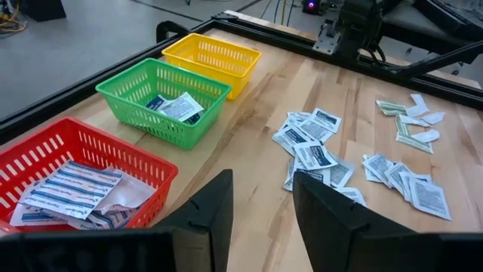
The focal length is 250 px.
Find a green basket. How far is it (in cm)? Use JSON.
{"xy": [153, 78], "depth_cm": 40.3}
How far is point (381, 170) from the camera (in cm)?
35.5
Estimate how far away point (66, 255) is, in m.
0.036
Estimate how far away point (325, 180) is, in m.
0.325
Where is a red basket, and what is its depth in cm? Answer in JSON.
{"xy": [72, 140], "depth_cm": 27.7}
